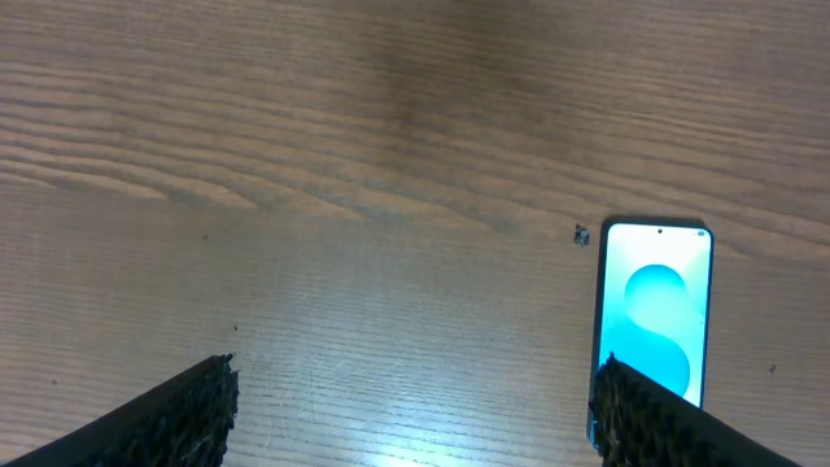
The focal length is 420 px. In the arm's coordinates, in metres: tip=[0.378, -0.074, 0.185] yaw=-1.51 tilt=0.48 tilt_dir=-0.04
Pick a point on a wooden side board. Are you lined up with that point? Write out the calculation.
Wooden side board: pixel (405, 332)
Going straight down, the gripper lands at: (400, 290)
Error right in the image ≈ 0.003 m
Error up in the image ≈ -0.029 m
Image right, in the arm's axes = (cos(yaw), sin(yaw)) = (cos(-1.51), sin(-1.51)) = (0.061, -0.998)
Image up, in the arm's axes = (-sin(yaw), cos(yaw)) = (0.998, 0.061)
Move = error right × image right + error up × image up = 0.003 × (0.061, -0.998) + (-0.029) × (0.998, 0.061) = (-0.029, -0.005) m
New position = tip + move = (0.378, -0.074) + (-0.029, -0.005) = (0.349, -0.079) m
Length of the move = √((-0.029)² + (-0.005)²) = 0.029 m
Lined up (within 0.02 m)? 0.029 ≥ 0.02, so no
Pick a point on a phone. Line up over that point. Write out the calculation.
Phone: pixel (655, 248)
Going straight down, the gripper lands at: (400, 290)
Error right in the image ≈ 0.171 m
Error up in the image ≈ 0.030 m
Image right, in the arm's axes = (cos(yaw), sin(yaw)) = (cos(-1.51), sin(-1.51)) = (0.061, -0.998)
Image up, in the arm's axes = (-sin(yaw), cos(yaw)) = (0.998, 0.061)
Move = error right × image right + error up × image up = 0.171 × (0.061, -0.998) + 0.030 × (0.998, 0.061) = (0.040, -0.169) m
New position = tip + move = (0.378, -0.074) + (0.040, -0.169) = (0.418, -0.243) m
Length of the move = √(0.040² + (-0.169)²) = 0.174 m
Lined up already (within 0.02 m)? 0.174 ≥ 0.02, so no
